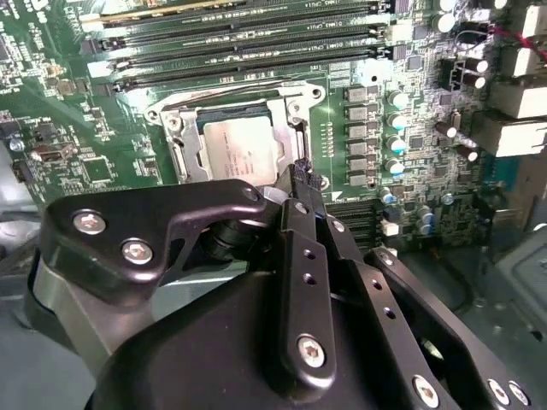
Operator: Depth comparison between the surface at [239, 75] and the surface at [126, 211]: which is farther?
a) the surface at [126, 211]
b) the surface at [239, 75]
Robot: b
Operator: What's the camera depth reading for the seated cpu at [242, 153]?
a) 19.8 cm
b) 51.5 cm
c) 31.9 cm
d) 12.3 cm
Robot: a
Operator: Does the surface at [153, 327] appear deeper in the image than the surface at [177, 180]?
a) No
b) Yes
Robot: a
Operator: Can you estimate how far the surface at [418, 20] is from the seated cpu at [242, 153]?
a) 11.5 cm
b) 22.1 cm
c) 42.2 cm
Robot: a
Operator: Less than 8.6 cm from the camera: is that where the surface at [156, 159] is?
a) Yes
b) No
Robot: b
